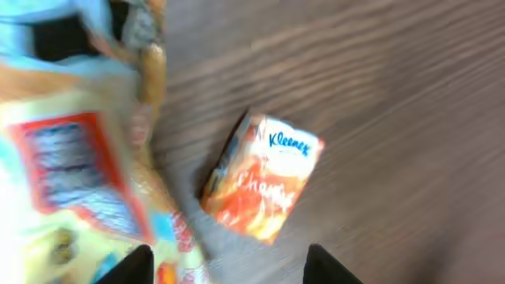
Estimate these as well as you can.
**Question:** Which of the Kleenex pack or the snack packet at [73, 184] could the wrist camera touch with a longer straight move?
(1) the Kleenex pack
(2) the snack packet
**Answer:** 1

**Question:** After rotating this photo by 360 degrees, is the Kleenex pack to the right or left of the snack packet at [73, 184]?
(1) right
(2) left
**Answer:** 1

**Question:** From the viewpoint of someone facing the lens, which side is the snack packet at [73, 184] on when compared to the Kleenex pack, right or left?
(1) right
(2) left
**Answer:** 1

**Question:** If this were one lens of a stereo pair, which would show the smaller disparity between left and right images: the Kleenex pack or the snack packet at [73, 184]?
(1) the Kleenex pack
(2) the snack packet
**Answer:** 1

